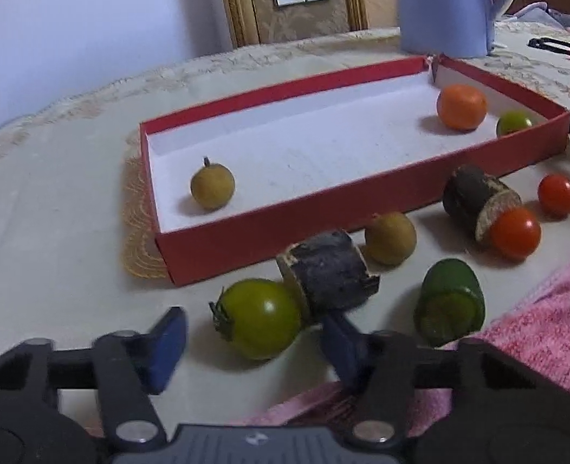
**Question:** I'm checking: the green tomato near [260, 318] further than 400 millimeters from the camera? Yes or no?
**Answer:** no

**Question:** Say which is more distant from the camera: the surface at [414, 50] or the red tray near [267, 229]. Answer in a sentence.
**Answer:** Between the surface at [414, 50] and the red tray near [267, 229], the more distant from the lens is the surface at [414, 50].

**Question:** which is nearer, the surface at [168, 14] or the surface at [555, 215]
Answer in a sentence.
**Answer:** Between the surface at [168, 14] and the surface at [555, 215], the one more in the foreground is the surface at [555, 215].

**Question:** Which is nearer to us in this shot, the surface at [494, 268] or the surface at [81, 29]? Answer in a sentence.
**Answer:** Between the surface at [494, 268] and the surface at [81, 29], the one that comes first in depth is the surface at [494, 268].

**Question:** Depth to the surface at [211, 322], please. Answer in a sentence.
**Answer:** Looking through the camera, the surface at [211, 322] is about 186 millimeters away.

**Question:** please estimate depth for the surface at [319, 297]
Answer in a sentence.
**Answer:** From where the picture was taken, the surface at [319, 297] is about 164 millimeters away.

